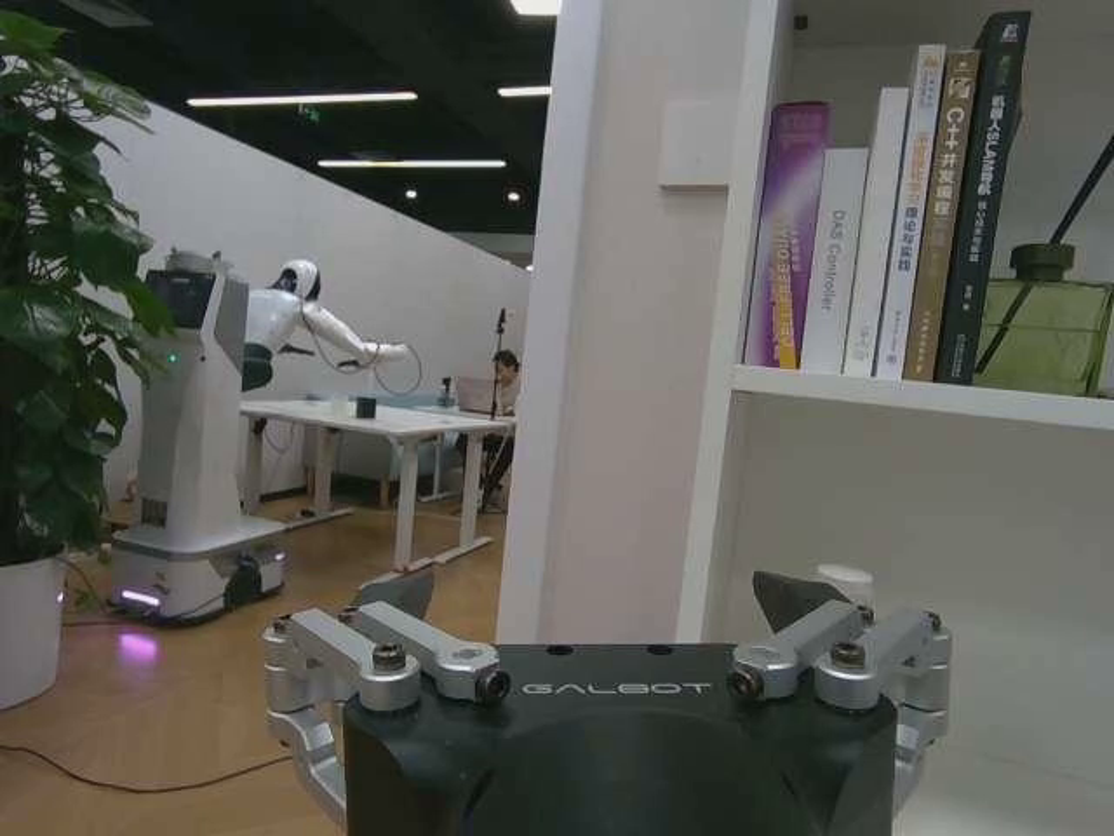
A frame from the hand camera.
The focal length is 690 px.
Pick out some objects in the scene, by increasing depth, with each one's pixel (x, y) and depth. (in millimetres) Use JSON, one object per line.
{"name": "black book", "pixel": [1001, 42], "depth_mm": 467}
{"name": "brown book", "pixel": [961, 68], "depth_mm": 476}
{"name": "white book", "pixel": [928, 65], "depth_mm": 482}
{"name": "white book", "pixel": [883, 175], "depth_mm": 495}
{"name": "white book", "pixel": [845, 169], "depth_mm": 509}
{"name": "purple book", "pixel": [799, 131], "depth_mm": 518}
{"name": "green glass bottle", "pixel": [1043, 330], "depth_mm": 519}
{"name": "green potted plant", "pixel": [73, 303], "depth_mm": 1823}
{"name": "white robot", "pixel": [192, 554], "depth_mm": 2422}
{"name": "white table", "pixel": [406, 427], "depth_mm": 3193}
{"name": "black cup", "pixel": [366, 406], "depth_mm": 3297}
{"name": "laptop", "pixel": [474, 394], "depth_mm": 4743}

